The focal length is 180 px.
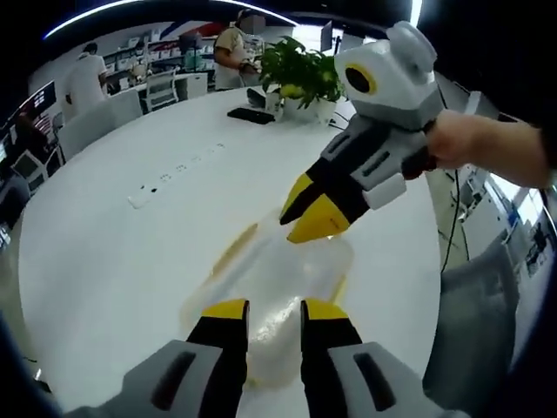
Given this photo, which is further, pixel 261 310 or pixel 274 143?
pixel 274 143

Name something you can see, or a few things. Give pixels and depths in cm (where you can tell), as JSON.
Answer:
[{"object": "yellow latch", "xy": [233, 248], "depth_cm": 23.8}, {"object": "white table", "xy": [113, 252]}, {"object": "plant", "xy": [300, 75], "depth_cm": 46.3}, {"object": "clear container", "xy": [275, 284]}]

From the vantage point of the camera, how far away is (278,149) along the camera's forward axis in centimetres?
44.6

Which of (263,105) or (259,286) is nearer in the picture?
(259,286)

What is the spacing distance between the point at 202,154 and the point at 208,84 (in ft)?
11.824

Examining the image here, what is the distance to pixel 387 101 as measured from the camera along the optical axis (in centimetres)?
9.0

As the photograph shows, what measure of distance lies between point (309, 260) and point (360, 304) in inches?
3.84

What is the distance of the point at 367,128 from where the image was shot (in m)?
0.133

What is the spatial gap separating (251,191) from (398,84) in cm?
28.4

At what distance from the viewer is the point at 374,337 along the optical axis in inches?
7.01

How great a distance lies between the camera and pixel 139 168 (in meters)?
0.338

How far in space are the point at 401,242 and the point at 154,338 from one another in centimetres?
42.3

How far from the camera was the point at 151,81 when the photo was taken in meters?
1.678

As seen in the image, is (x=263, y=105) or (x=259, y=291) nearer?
(x=259, y=291)

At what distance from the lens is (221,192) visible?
1.035 feet

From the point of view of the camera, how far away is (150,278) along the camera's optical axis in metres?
0.194

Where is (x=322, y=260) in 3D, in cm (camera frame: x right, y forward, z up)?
(6.6, 25.2, -6.4)

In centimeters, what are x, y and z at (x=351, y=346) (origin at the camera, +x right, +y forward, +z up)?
(3.1, 5.7, -5.3)
